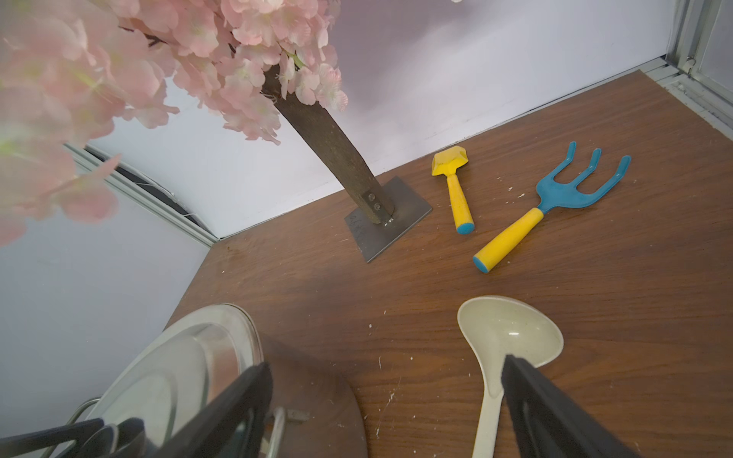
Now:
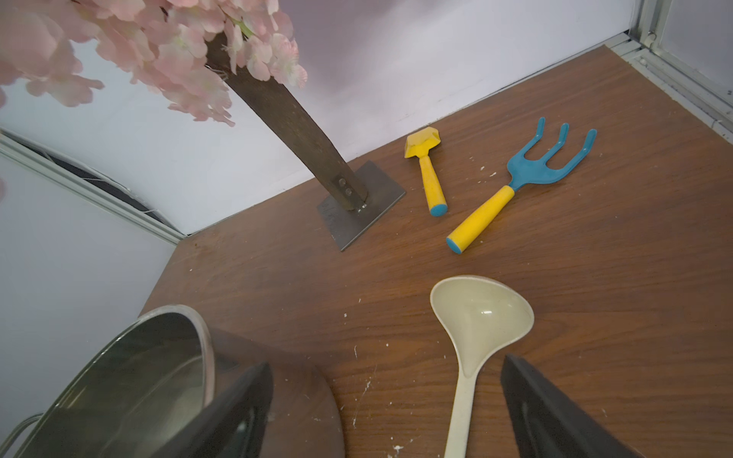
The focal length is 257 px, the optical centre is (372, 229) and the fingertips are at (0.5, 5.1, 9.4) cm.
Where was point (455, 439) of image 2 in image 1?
[479, 457]
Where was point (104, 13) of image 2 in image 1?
[185, 51]
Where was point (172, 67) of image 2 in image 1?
[234, 95]
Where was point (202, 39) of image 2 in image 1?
[261, 71]
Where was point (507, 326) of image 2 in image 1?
[535, 349]
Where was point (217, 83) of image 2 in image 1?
[270, 108]
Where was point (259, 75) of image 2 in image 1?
[305, 100]
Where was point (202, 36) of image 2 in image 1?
[261, 68]
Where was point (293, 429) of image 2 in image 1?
[317, 432]
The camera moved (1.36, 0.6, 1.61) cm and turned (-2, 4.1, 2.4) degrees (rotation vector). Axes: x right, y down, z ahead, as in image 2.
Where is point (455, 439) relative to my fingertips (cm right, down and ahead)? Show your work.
Match in image 1: (479, 457)
Lens distortion: small
Corrected for the turn = (479, 457) rotated by (2, -4.1, -2.4) degrees = (464, 432)
Shift in x = 464 - 455 = 9 px, too small to triangulate
Depth by eye ≈ 22.3 cm
Right of the camera ≈ 7.1 cm
Down from the camera ≈ 17.0 cm
From the fingertips = (right, down, depth) - fingertips = (7.1, 17.0, 22.3) - (0.5, 5.1, 9.4) = (6.6, 11.9, 12.9) cm
Is that point where the fingertips would close? no
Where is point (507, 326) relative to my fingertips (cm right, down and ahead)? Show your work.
Match in image 1: (535, 349)
Lens distortion: small
Corrected for the turn = (535, 349) rotated by (2, -4.1, -2.4) degrees = (513, 327)
Shift in x = 513 - 507 = 6 px, too small to triangulate
Depth by eye ≈ 24.6 cm
Right of the camera ≈ 12.9 cm
Down from the camera ≈ 8.7 cm
From the fingertips = (right, down, depth) - fingertips = (12.9, 8.7, 24.6) - (0.5, 5.1, 9.4) = (12.4, 3.6, 15.2) cm
Is that point where the fingertips would close? no
